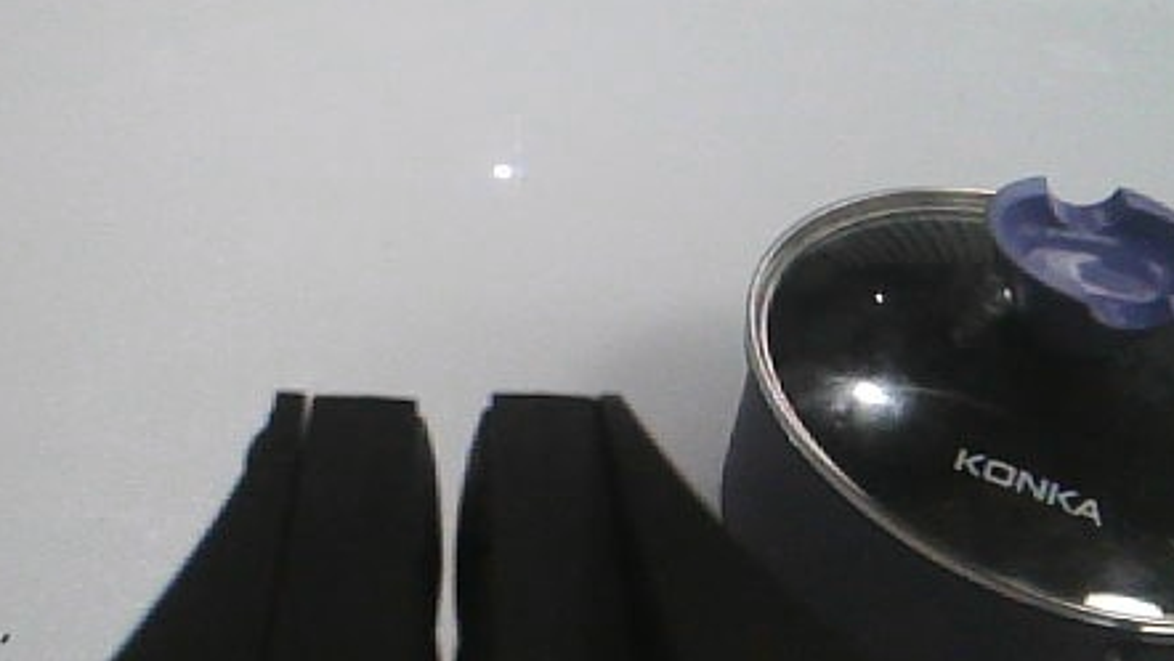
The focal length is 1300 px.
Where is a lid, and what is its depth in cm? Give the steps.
Location: (1037, 380)
Opposite edges: (1021, 181), (1021, 598)
Span in the image = 598 - 181 = 417 px
Real span ≈ 11.2 cm
Depth = focal length · real span / span in the image = 1300 · 11.2 / 417 = 34.9 cm
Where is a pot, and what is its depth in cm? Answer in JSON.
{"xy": [1013, 452], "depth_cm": 34.0}
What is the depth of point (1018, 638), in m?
0.33
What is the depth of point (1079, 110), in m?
0.66
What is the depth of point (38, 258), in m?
0.53
